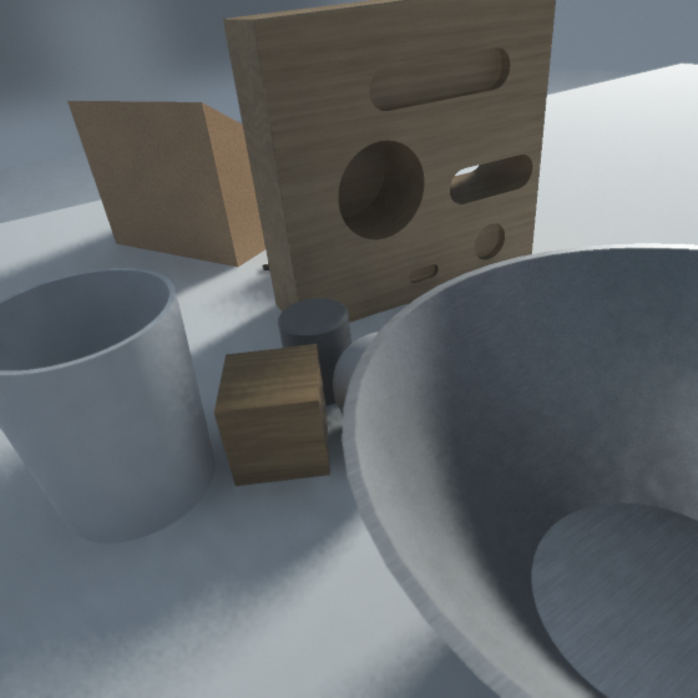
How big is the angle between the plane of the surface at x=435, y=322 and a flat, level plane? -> ~60°
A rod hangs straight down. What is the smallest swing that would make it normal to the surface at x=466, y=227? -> ~90°
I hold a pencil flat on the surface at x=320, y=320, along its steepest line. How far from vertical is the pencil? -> ~90°
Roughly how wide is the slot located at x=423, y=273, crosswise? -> ~9 mm
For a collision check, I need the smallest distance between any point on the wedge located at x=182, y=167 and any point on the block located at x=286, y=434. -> ~172 mm
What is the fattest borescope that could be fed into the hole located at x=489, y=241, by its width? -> ~22 mm
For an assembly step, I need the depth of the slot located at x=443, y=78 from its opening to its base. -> ~6 mm
